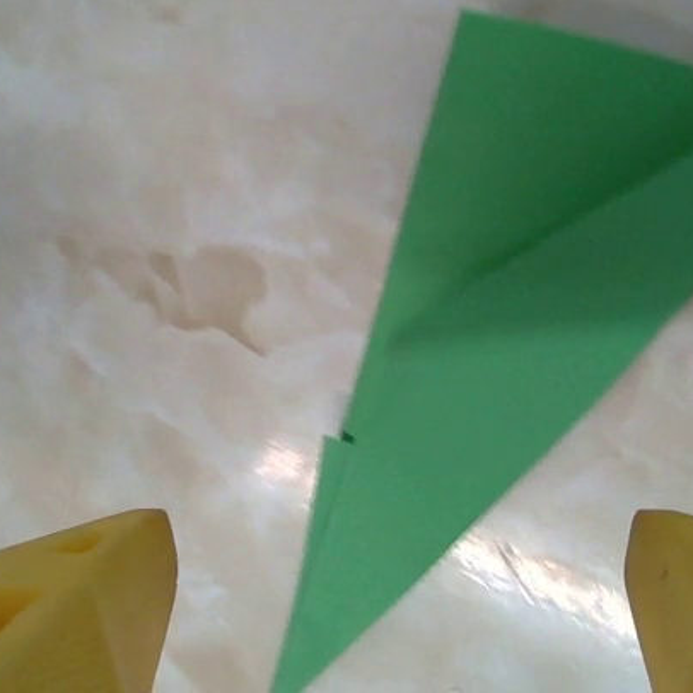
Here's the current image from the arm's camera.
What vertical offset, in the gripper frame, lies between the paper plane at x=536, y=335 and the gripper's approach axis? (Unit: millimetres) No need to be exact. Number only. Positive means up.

4

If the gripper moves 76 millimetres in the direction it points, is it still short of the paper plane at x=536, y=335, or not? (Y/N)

N.

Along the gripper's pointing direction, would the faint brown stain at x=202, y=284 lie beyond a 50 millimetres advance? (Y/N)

Y.

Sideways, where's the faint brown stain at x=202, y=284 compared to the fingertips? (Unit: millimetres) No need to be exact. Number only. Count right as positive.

-55

